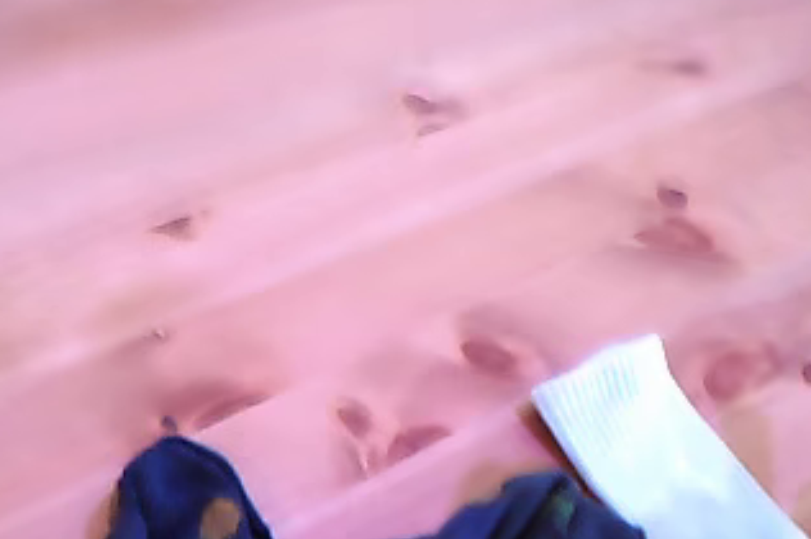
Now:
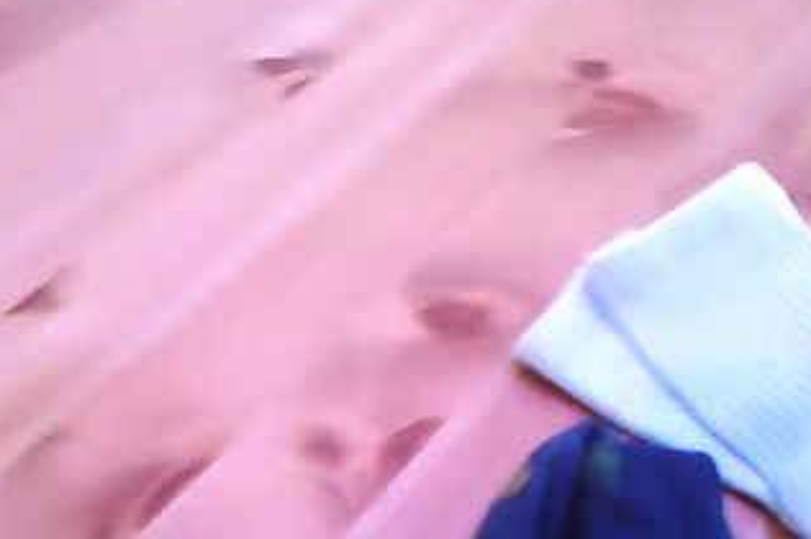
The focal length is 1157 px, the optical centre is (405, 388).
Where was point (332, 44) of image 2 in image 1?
[471, 102]
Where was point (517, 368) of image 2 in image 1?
[525, 412]
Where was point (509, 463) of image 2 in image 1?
[488, 481]
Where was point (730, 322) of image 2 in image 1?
[699, 436]
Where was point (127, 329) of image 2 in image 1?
[236, 274]
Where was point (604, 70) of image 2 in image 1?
[682, 201]
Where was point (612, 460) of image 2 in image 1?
[567, 507]
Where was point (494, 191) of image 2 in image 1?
[557, 267]
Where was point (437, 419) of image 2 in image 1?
[447, 429]
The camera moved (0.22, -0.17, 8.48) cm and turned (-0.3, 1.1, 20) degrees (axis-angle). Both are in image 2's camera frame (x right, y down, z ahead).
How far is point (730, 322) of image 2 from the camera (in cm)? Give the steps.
In image 1: (699, 436)
Lens distortion: small
Without the rotation = (699, 436) rotated by (0.3, -1.1, -20) degrees = (674, 331)
Shift in x = 674 − 730 = -56 px
Pixels from centre = 674 − 405 = 269 px
Depth = (focal length × move right − pixels from centre × move ahead) / shift = (1157 × 0.22 − 269 × 8.48) / (-56) = (254.54 − 2281.12) / (-56) = -2026.58 / (-56) = 36.2 cm
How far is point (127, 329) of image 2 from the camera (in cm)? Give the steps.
In image 1: (236, 274)
Lens distortion: small
Without the rotation = (236, 274) rotated by (0.3, -1.1, -20) degrees = (184, 336)
Shift in x = 184 − 127 = 57 px
Pixels from centre = 184 − 405 = -221 px
Depth = (focal length × move right − pixels from centre × move ahead) / shift = (1157 × 0.22 − (-221) × 8.48) / 57 = (254.54 − (-1874.08)) / 57 = 2128.62 / 57 = 37.3 cm
